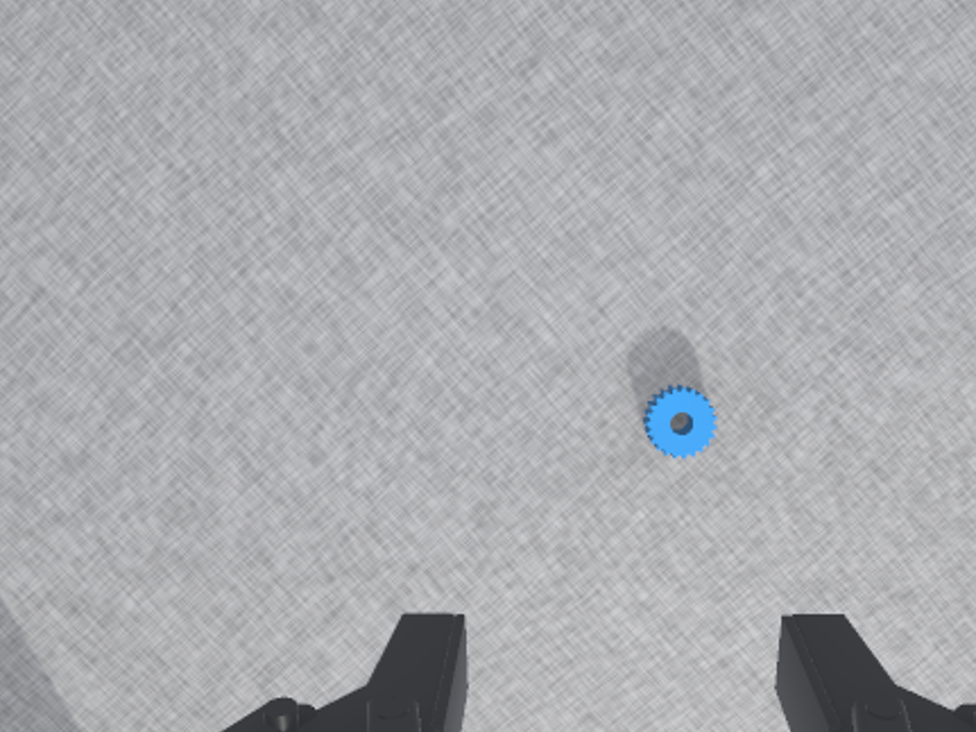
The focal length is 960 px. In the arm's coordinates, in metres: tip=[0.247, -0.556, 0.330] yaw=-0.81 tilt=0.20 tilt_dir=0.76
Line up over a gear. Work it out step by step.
Gear: pixel (694, 427)
Spot straight below the gripper: (584, 428)
Error right in the picture ≈ 0.050 m
Error up in the picture ≈ 0.003 m
Picture right, in the arm's axes = (cos(yaw), sin(yaw)) = (cos(-0.81), sin(-0.81)) = (0.689, -0.724)
Picture up, in the arm's axes = (-sin(yaw), cos(yaw)) = (0.724, 0.689)
Move = error right × picture right + error up × picture up = 0.050 × (0.689, -0.724) + 0.003 × (0.724, 0.689) = (0.037, -0.034) m
New position = tip + move = (0.247, -0.556) + (0.037, -0.034) = (0.284, -0.590) m
Distance to move = √(0.037² + (-0.034)²) = 0.050 m
Already lined up (within 0.02 m)? 0.050 ≥ 0.02, so no
